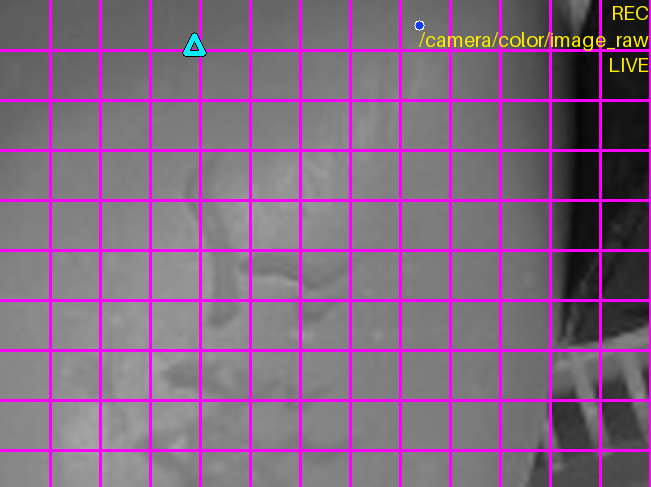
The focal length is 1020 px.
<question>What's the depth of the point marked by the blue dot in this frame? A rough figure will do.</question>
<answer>About 7 centimetres from the camera.</answer>
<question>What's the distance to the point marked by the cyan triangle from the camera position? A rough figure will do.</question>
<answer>Approximately 7 centimetres.</answer>
